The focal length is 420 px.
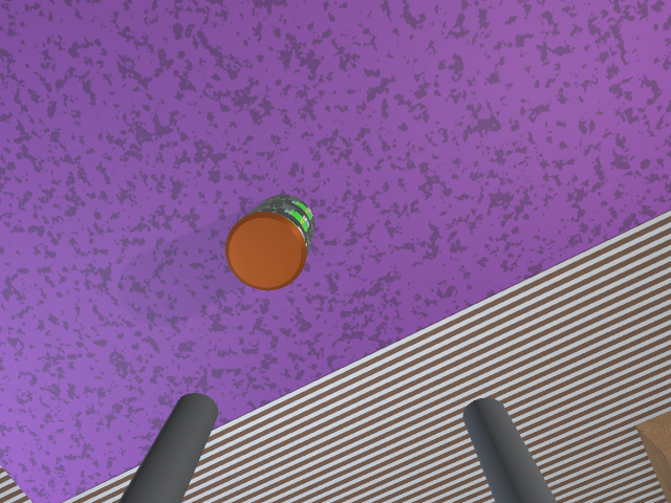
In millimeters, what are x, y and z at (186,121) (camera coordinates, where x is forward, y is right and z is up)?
(430, -152, 133)

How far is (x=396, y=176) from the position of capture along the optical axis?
17.37 inches

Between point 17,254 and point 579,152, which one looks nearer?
point 579,152

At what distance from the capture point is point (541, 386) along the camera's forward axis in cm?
144.7

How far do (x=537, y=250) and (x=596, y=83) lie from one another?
17.6 centimetres

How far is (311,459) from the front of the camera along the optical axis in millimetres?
1533

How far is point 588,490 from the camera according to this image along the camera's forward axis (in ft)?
5.100

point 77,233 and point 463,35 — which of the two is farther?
point 77,233

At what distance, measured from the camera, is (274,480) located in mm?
1558

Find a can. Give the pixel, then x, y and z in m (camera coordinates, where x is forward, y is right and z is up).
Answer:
[271, 243], at (0.335, -0.051, 0.006)

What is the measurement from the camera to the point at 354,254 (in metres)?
0.463

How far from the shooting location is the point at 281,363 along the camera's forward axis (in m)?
0.498

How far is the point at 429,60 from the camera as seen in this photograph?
0.412m

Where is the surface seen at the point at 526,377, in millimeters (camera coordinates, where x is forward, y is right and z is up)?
(1440, 657, -433)

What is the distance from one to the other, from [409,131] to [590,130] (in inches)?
7.27

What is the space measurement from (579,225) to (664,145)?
113 mm

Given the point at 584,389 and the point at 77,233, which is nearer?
the point at 77,233

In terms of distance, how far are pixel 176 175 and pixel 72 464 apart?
0.399 metres
